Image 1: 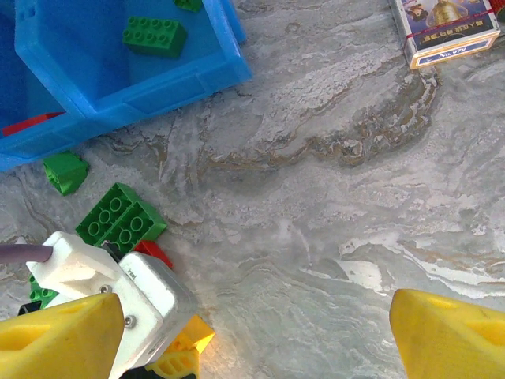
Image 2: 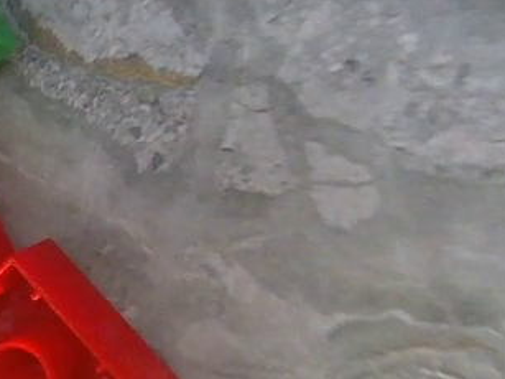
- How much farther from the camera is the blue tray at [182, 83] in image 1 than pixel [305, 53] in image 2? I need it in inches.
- 5.7 inches
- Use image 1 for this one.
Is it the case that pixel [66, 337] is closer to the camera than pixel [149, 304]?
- yes
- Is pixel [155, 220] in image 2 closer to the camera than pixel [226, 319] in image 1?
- yes
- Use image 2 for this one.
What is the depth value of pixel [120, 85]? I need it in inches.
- 4.7 inches
